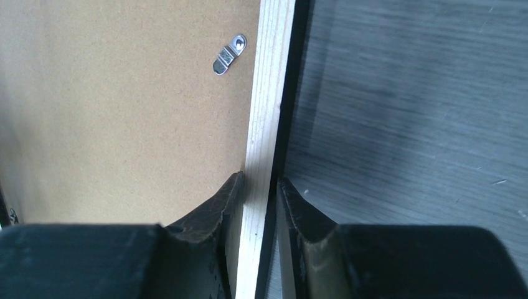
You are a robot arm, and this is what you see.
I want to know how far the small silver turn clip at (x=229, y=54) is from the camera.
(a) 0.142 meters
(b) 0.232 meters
a
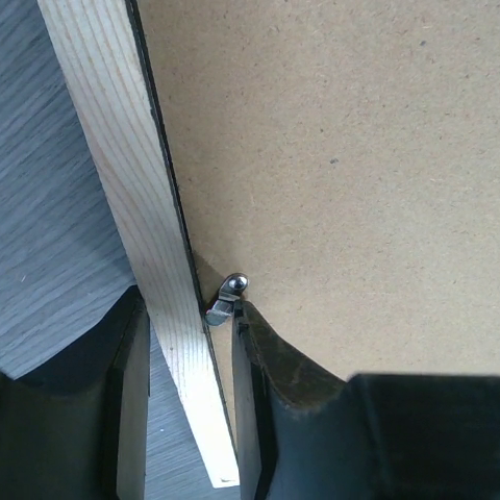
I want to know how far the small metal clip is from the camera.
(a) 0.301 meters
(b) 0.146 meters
b
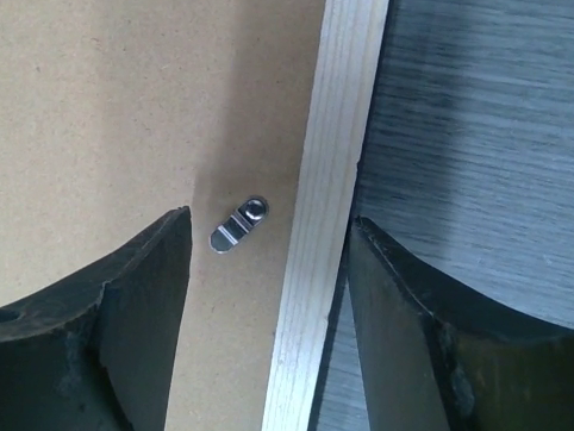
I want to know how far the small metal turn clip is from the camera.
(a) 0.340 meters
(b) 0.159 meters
b
